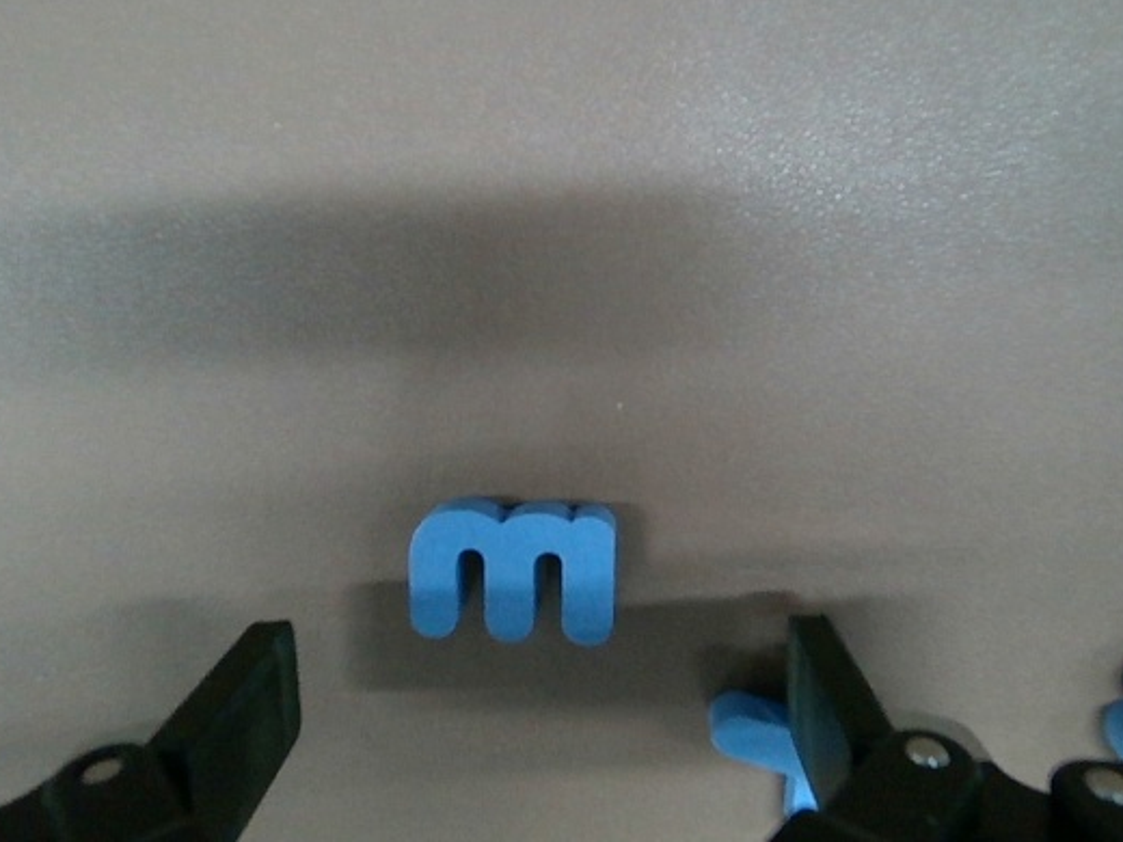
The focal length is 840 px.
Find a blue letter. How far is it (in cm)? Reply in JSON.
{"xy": [504, 538], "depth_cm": 14.6}
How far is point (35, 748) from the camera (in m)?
0.160
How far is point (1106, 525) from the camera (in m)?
0.147
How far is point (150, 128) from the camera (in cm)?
14.5
